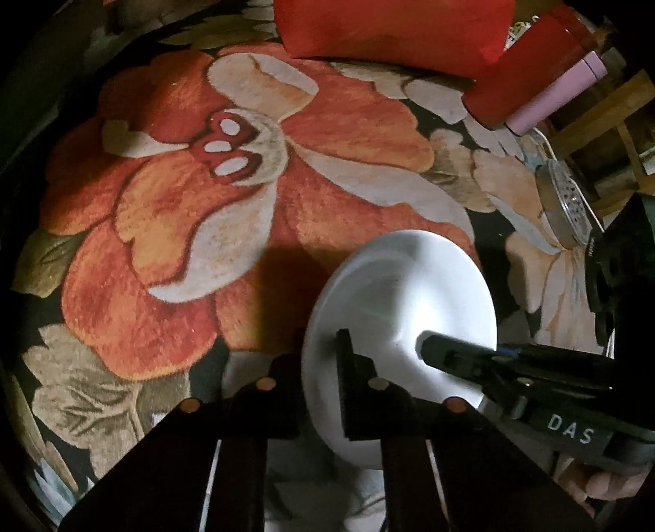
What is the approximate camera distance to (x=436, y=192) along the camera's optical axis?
0.183 metres

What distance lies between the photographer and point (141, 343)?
112mm

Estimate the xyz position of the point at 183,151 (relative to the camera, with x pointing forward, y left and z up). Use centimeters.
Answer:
(13.8, 9.8, 8.3)

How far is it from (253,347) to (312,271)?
0.055m

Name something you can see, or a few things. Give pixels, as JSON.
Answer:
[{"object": "pink cylinder", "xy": [556, 94]}]

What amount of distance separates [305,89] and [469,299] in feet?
0.661

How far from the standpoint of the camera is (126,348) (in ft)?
0.356

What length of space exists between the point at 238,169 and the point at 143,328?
0.376ft

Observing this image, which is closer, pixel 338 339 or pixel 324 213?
pixel 338 339

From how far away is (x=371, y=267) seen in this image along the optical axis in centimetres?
12.5

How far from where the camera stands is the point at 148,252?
122 mm

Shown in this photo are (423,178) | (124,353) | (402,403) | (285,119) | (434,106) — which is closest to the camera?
(402,403)

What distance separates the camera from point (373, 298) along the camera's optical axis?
5.30 inches

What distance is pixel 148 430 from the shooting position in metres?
0.101

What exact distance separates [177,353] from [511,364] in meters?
0.169

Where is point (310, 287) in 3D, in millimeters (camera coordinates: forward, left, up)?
(144, 9, -9)

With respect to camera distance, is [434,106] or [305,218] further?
[434,106]

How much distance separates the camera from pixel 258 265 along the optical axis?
0.139 m
